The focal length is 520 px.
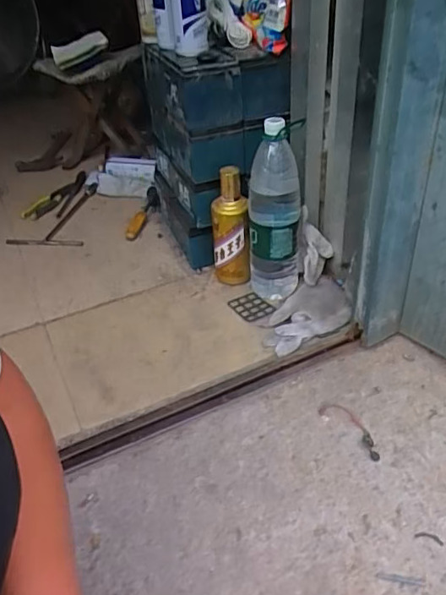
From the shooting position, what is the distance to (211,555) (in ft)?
2.063

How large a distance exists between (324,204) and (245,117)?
8.61 inches

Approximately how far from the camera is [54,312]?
3.193ft

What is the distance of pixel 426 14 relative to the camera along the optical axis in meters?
0.600

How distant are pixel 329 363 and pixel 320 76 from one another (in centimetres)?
48.5

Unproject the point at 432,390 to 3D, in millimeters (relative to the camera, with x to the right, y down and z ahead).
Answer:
(326, 146, 799)

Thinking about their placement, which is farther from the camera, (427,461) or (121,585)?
(427,461)

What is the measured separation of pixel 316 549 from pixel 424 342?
383 mm

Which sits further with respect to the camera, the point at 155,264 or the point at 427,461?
the point at 155,264

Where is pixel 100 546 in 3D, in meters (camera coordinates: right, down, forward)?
(-0.150, 0.304, 0.636)

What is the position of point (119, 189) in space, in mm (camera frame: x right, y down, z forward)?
(-267, -278, 1334)

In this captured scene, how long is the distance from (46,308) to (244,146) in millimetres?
480

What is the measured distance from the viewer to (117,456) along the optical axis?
0.721 meters

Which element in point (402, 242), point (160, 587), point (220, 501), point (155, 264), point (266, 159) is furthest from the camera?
point (155, 264)

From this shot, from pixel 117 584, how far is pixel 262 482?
0.705ft

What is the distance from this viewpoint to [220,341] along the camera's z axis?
886 mm

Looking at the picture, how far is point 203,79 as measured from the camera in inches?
34.23

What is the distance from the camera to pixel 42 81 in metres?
1.756

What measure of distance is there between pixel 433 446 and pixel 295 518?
0.230 meters

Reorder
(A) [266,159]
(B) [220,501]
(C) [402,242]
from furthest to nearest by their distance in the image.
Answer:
(A) [266,159], (C) [402,242], (B) [220,501]

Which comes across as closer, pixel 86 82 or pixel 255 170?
pixel 255 170

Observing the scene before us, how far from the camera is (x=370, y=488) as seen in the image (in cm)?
68.9

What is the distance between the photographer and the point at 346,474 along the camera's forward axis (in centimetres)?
70.4
